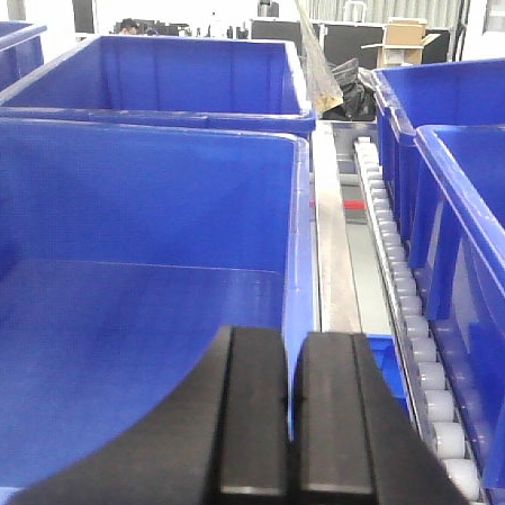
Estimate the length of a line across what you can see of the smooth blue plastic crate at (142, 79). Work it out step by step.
Real size ≈ 35.7 cm
Opposite edges: (34, 72), (305, 90)
Size in pixels = √((305 − 34)² + (90 − 72)²) = 272 px
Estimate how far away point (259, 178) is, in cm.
57.0
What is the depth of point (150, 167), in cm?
56.7
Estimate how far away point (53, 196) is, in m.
0.582
